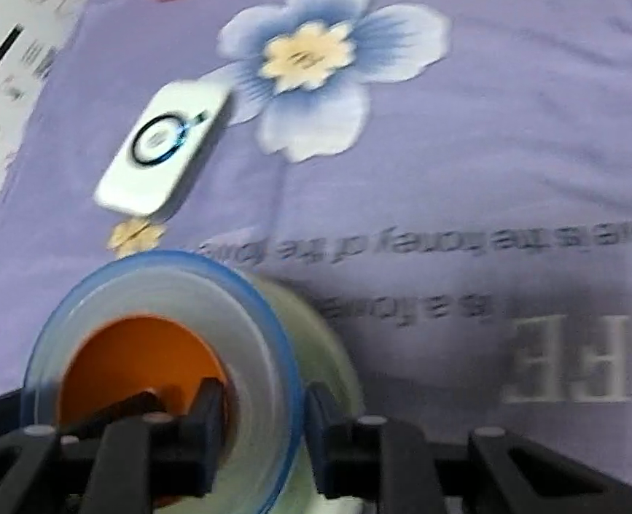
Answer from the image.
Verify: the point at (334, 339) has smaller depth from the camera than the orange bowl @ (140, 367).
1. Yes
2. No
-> 2. No
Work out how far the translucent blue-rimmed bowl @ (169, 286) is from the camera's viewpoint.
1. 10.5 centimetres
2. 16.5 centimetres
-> 2. 16.5 centimetres
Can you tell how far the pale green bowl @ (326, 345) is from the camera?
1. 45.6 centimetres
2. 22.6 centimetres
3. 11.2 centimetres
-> 2. 22.6 centimetres
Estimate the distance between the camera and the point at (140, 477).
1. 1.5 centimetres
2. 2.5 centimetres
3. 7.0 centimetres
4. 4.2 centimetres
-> 3. 7.0 centimetres
